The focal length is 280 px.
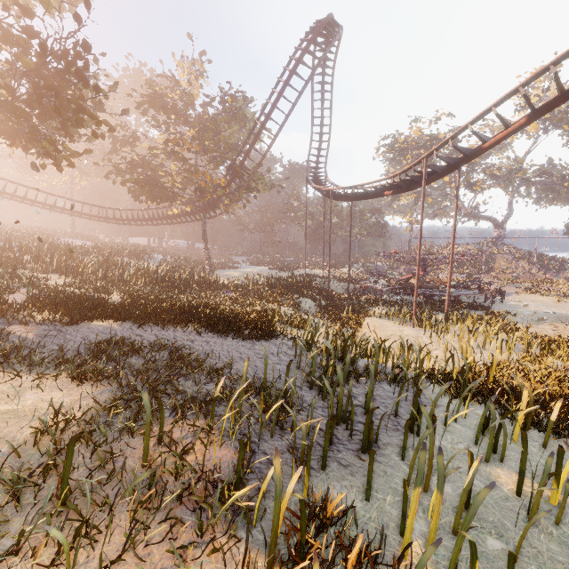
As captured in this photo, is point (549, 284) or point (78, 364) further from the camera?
point (549, 284)

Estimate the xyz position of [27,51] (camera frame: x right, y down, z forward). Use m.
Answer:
(-8.15, -7.39, 9.01)

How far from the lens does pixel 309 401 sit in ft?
19.2

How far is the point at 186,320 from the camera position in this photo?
10.2m

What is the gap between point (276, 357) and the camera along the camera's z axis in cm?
821

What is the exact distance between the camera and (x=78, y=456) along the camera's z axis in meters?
3.57

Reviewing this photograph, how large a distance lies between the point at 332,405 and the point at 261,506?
2.02m

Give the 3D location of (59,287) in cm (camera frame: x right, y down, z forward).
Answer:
(-1011, 14, 1276)

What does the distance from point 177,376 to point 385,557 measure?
4.80 metres

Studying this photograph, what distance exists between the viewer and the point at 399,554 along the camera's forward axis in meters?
2.87

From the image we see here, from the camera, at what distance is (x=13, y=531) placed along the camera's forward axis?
2619mm

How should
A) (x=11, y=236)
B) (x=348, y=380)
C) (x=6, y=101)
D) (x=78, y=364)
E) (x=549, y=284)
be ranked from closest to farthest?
(x=78, y=364) < (x=348, y=380) < (x=6, y=101) < (x=11, y=236) < (x=549, y=284)

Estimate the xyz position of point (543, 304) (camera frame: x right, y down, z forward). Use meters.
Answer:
(21.96, 1.70, 24.11)

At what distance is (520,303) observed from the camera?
24.5m

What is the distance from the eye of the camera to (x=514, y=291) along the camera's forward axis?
30.0 meters

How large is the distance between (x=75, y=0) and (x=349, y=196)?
1961cm

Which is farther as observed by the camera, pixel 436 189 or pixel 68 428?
pixel 436 189

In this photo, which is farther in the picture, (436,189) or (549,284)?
(436,189)

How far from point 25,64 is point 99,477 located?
12872 millimetres

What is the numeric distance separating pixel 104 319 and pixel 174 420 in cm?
630

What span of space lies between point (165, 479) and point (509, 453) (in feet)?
17.9

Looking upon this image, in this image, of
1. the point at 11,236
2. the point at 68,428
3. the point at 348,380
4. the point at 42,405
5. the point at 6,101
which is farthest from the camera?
the point at 11,236

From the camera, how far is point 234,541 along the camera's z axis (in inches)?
110
